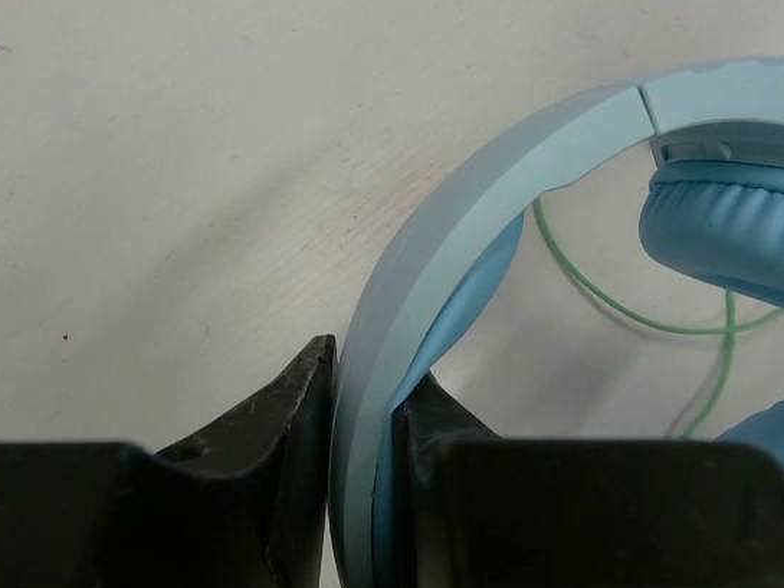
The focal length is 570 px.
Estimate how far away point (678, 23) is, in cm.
34.1
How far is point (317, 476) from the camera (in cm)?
10.0
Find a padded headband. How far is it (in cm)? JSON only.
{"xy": [777, 112], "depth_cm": 10.1}
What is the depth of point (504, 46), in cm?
32.4
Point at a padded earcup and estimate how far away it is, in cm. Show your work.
Pixel: (755, 230)
Opposite edges: (744, 293), (765, 167)
Apparent size = √((765 - 744)² + (293 - 167)²) = 128 px
Actual size ≈ 2.8 cm
Depth = focal length · actual size / apparent size = 570 · 2.8 / 128 = 12.5 cm
